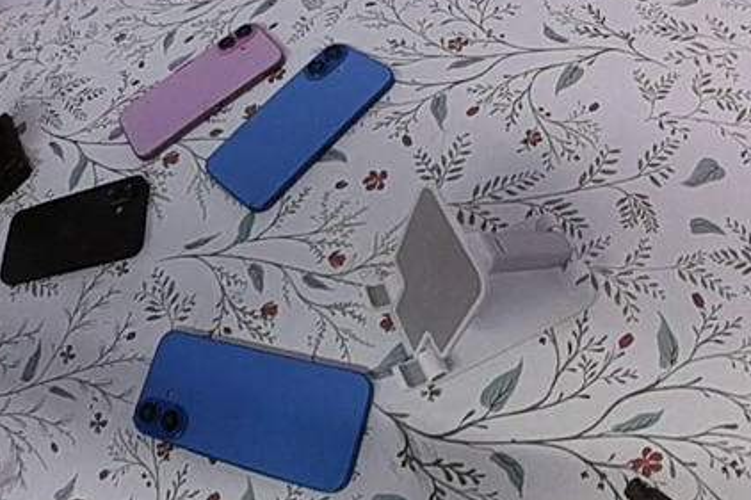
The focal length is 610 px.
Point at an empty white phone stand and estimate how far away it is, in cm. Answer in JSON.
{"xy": [451, 274], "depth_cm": 27.0}
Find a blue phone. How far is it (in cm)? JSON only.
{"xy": [255, 411], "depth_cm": 33.8}
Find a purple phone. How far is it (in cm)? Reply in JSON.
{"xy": [201, 91], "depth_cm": 48.2}
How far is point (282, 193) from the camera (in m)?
0.414
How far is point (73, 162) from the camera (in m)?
0.496
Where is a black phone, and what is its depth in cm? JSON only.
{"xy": [77, 230], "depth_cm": 44.6}
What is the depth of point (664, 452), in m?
0.274
